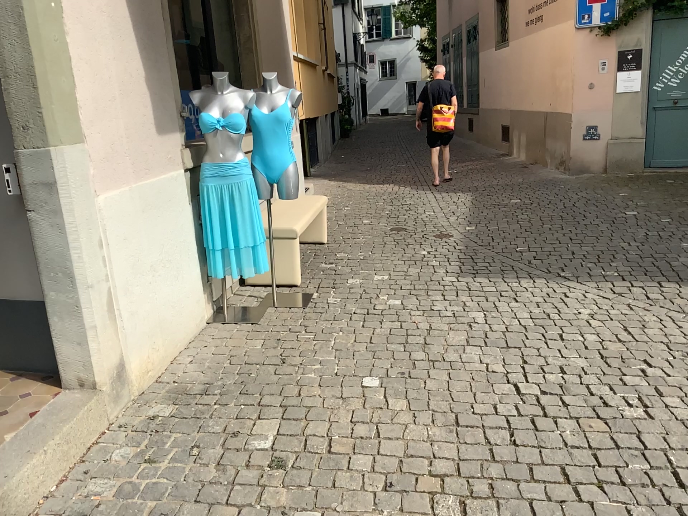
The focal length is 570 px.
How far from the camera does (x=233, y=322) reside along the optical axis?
3.73 m

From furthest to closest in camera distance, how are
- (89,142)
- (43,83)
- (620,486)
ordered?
(89,142) > (43,83) > (620,486)

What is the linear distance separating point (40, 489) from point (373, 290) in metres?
2.67

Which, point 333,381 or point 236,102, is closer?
point 333,381

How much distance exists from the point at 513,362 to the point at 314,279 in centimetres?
194

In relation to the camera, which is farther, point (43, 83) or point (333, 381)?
point (333, 381)

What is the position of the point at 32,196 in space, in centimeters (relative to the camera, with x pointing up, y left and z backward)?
(26, 129, -241)

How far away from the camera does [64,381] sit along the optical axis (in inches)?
104

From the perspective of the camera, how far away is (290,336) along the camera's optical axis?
11.5 ft

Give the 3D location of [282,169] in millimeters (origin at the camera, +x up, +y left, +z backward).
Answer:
(594, 374, -3824)

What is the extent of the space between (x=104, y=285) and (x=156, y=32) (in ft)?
4.84

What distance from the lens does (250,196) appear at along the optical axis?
3594 millimetres

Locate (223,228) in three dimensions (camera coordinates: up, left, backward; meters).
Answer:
(0.19, 0.73, -3.65)

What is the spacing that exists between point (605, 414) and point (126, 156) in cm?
257

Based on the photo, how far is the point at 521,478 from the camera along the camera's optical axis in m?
2.17

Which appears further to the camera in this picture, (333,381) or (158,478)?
(333,381)

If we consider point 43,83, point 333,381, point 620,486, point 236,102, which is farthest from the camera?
point 236,102

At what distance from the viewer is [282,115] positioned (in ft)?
12.3

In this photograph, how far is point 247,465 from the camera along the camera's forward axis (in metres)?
2.28

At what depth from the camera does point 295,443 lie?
241cm

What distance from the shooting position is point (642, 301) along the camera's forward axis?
3.96 metres

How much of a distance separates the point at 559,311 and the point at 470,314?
1.93ft

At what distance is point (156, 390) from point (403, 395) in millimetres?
1249
